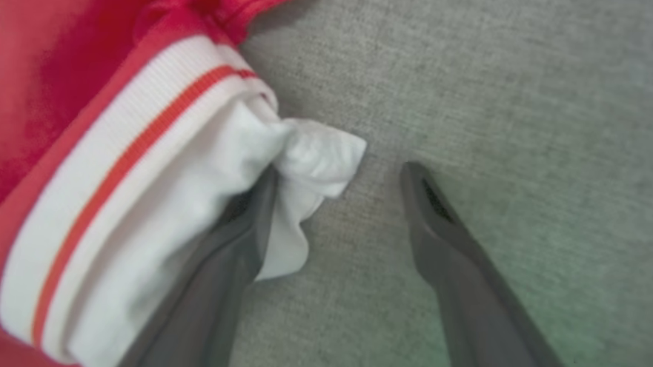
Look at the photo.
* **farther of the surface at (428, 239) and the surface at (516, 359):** The surface at (428, 239).
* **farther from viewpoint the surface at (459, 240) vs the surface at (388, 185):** The surface at (388, 185).
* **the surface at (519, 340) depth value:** 0.064 meters.
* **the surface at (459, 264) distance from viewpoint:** 0.078 meters.
